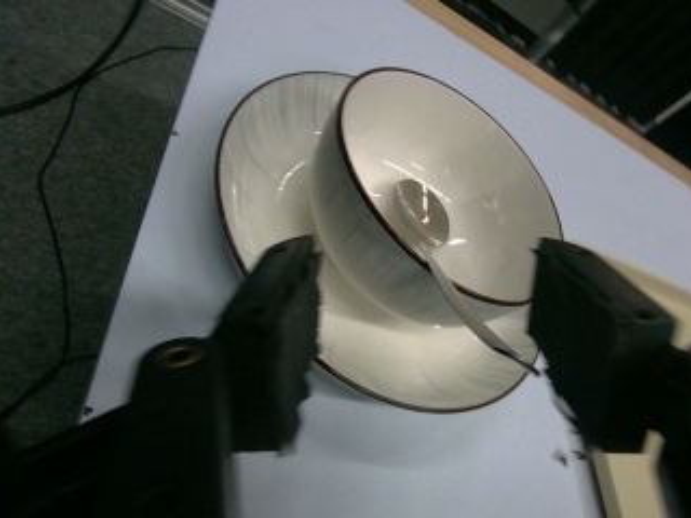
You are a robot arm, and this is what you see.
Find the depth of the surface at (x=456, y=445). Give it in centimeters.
20.6 cm, roughly.
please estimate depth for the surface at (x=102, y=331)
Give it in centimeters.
Its depth is about 77.3 cm.
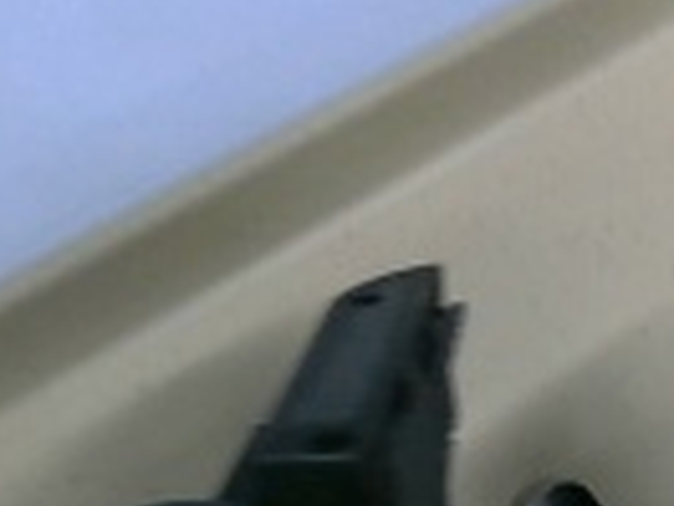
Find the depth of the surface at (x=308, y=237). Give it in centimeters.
13.5 cm, roughly.
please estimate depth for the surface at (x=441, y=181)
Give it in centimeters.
Its depth is about 13.9 cm.
